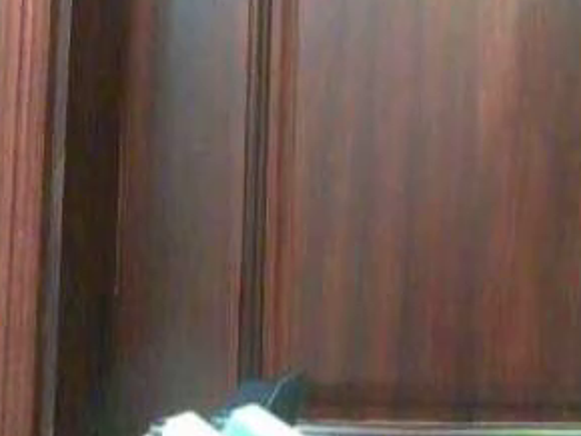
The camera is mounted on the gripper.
<question>Distance of the point at (71, 51) from the lens?
[A] 0.353 m
[B] 0.566 m</question>
<answer>[B] 0.566 m</answer>
<question>Is distance camera to the point at (465, 219) smaller than 1 m?
[A] No
[B] Yes</question>
<answer>[B] Yes</answer>
<question>How far from the point at (75, 263) is the point at (147, 297)?
[A] 0.162 m
[B] 0.077 m</question>
<answer>[B] 0.077 m</answer>
